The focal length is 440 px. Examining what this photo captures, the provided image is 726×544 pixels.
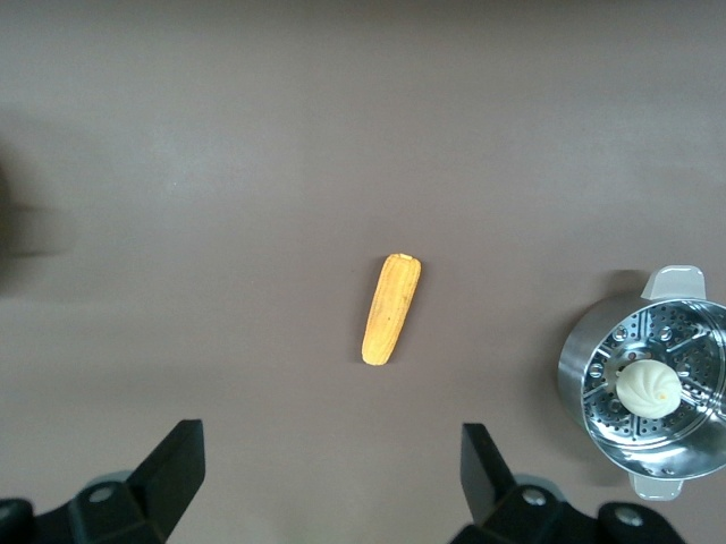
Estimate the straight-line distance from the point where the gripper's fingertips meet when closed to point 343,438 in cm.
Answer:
52.7

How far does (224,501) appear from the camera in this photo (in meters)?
0.678

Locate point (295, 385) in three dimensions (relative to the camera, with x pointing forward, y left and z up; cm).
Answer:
(64.7, 10.4, -16.6)

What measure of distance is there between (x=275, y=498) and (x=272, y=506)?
1.4 cm

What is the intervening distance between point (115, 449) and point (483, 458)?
2.382 feet

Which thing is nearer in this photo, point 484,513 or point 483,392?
point 484,513

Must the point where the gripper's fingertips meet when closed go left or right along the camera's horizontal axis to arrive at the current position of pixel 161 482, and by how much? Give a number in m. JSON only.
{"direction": "left", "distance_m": 0.044}

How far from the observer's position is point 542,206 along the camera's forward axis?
599 millimetres

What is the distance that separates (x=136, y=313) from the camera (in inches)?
25.25

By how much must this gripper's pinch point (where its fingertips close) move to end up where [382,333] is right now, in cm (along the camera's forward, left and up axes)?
(42.7, -3.4, -2.1)

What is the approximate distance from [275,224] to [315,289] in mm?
107

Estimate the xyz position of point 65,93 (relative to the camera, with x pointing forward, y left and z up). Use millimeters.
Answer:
(603, 417, 250)

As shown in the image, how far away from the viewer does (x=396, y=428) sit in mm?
651

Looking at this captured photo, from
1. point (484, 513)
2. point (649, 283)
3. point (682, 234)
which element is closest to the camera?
point (484, 513)

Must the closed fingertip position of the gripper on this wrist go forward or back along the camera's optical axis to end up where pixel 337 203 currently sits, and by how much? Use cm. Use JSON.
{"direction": "forward", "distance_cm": 44.5}

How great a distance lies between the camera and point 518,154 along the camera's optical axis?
591mm

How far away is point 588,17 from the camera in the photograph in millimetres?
565

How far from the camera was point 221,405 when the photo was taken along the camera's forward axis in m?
0.656

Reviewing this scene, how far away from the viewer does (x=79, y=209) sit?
2.047 feet

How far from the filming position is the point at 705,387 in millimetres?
609

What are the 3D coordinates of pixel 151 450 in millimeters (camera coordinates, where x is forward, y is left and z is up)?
(671, 330, -273)

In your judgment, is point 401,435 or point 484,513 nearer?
point 484,513

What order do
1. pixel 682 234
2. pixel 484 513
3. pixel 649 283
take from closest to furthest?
1. pixel 484 513
2. pixel 649 283
3. pixel 682 234

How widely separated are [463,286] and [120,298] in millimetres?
497

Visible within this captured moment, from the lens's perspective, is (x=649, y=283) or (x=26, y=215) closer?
(x=649, y=283)

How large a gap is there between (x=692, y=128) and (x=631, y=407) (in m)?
0.384

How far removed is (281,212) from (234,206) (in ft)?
0.223
